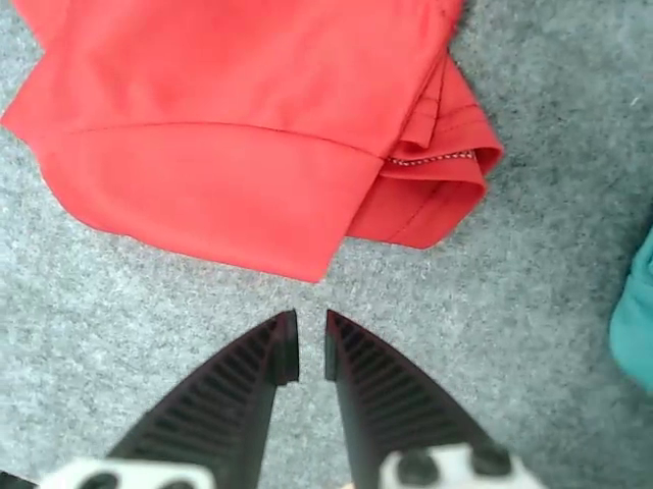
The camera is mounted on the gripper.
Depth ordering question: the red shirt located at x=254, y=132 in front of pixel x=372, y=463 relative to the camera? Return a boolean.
false
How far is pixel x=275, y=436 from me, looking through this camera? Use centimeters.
22.8
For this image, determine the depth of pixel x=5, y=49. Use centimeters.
19.2
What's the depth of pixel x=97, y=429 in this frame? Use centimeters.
23.2
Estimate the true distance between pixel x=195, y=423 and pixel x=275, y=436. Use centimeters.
15.2
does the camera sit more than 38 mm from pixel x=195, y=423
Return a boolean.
true
